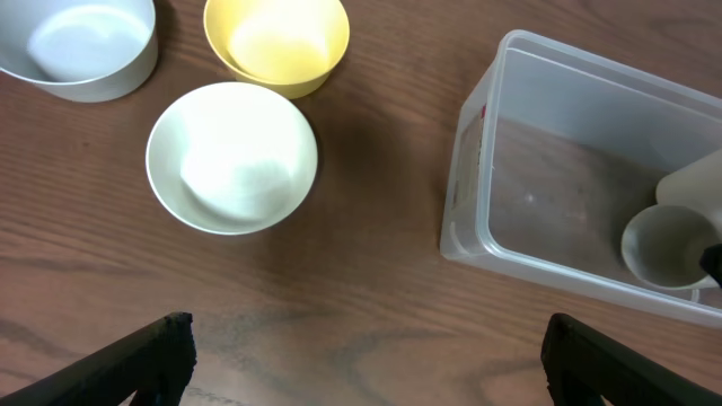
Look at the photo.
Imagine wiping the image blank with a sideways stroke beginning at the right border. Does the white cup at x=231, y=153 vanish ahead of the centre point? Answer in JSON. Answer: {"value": "no"}
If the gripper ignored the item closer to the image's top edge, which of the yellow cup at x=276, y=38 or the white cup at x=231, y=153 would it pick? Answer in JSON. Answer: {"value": "the white cup"}
